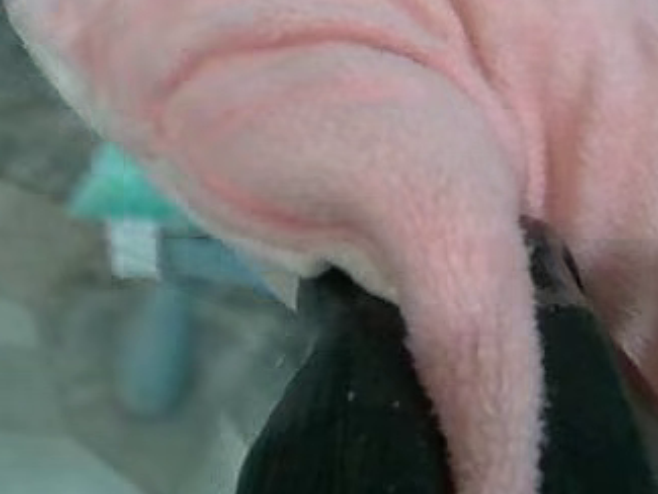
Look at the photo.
**Question:** Looking at this photo, what's the depth of point x=460, y=122? Give it in mm.
**Answer:** approx. 80 millimeters

**Question:** Please report the distance between the lens and point x=527, y=47. Give it in mm.
**Answer:** approx. 108 millimeters

**Question:** Guess how far point x=430, y=414 is from the lens. Give it in mm.
**Answer:** approx. 62 millimeters

**Question:** At what distance from the camera does point x=509, y=108 appear? Give it in mm.
**Answer:** approx. 103 millimeters

**Question:** How far from the camera would you say point x=158, y=432 is? Give it in mm.
**Answer:** approx. 1071 millimeters

**Question:** Is point x=185, y=428 at less than 2000 millimeters from the camera?
**Answer:** yes

**Question:** Guess how far point x=576, y=209 is from the lens. Give it in mm.
**Answer:** approx. 98 millimeters

